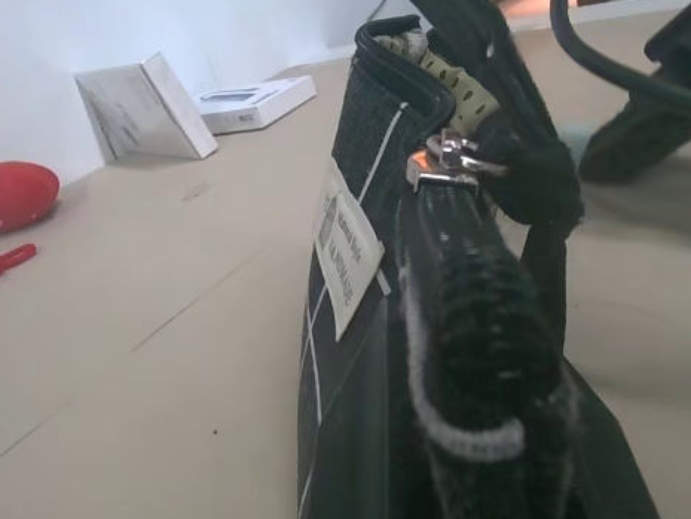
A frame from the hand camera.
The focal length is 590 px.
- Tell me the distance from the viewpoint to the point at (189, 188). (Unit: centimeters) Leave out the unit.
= 49.7
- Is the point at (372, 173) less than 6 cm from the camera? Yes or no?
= no
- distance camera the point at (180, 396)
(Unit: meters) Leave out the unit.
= 0.242
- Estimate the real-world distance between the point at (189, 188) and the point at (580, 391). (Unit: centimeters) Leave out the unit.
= 46.2
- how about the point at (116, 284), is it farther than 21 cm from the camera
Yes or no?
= yes
